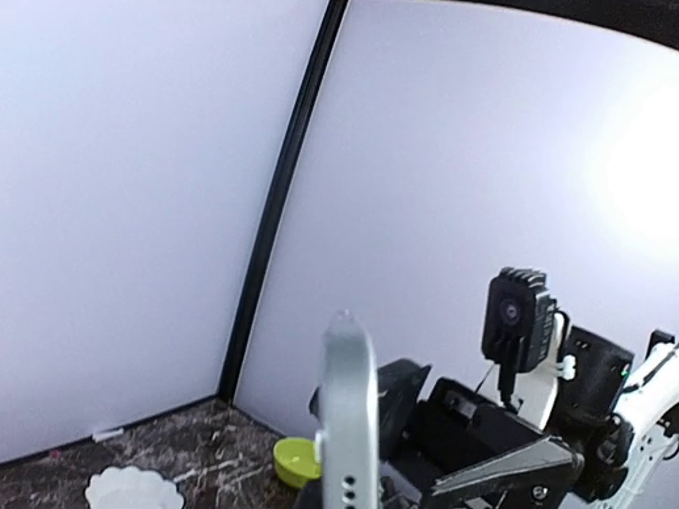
Operator: With the point at <447, 398> as zero, what's the depth of the point at <192, 501>? Use a full sentence.
Robot: The point at <192, 501> sits deeper in the scene than the point at <447, 398>, by 312 millimeters.
Operator: how much further back is the point at <449, 293> compared to the point at <556, 471>
Use a full sentence.
Robot: The point at <449, 293> is more remote from the camera than the point at <556, 471> by 630 millimeters.
Operator: I want to know how far the point at <103, 99> is from the point at <192, 501>. Use a full sentence.
Robot: As the crow flies, the point at <103, 99> to the point at <192, 501> is 593 millimeters.
Operator: How far off is the point at <519, 407> from whoever took this picture? Use a full sentence.
Robot: The z-distance from the camera to the point at <519, 407> is 241 millimeters.
Operator: Which is further into the scene, the point at <103, 99> or the point at <589, 408>? Use a full sentence.
Robot: Checking the point at <103, 99> against the point at <589, 408>, the farther from the camera turns out to be the point at <103, 99>.
